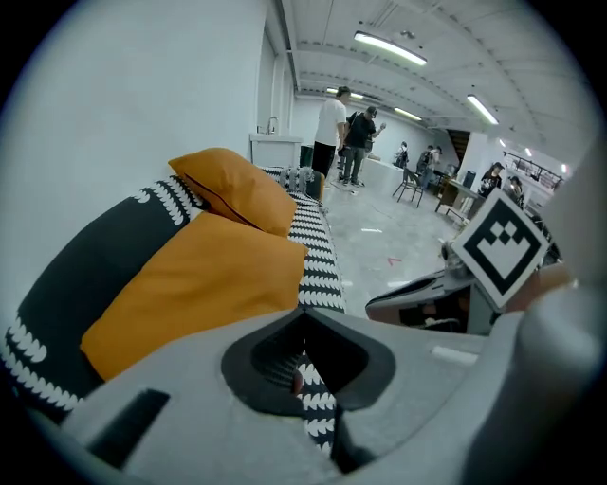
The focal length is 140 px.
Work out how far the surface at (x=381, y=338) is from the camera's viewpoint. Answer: The surface at (x=381, y=338) appears at a camera distance of 0.06 meters.
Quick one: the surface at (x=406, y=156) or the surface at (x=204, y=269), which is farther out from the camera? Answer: Comparing how far the surface at (x=204, y=269) and the surface at (x=406, y=156) are from the camera, the farther is the surface at (x=406, y=156).
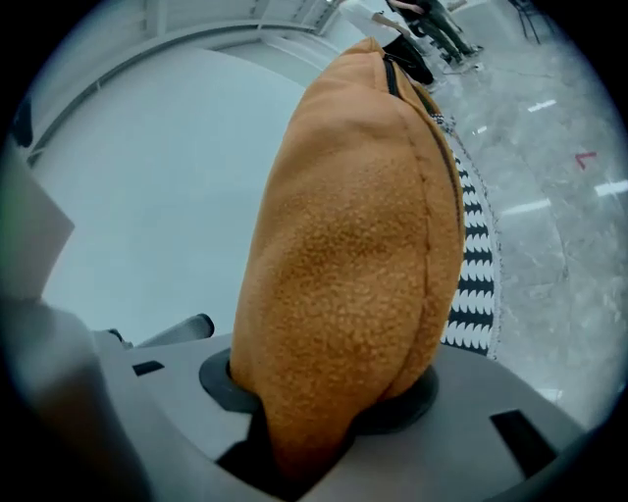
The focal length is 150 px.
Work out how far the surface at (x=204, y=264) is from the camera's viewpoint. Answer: The surface at (x=204, y=264) appears at a camera distance of 0.50 meters.
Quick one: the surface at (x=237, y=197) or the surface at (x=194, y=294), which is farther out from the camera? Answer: Comparing how far the surface at (x=194, y=294) and the surface at (x=237, y=197) are from the camera, the farther is the surface at (x=237, y=197).
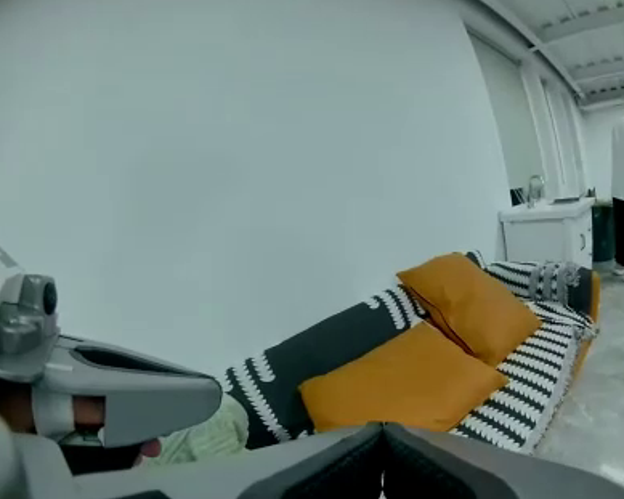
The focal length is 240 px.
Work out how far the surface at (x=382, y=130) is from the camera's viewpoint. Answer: The surface at (x=382, y=130) appears at a camera distance of 1.00 meters.
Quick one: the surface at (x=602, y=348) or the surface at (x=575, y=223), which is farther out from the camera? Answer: Comparing how far the surface at (x=575, y=223) and the surface at (x=602, y=348) are from the camera, the farther is the surface at (x=575, y=223).
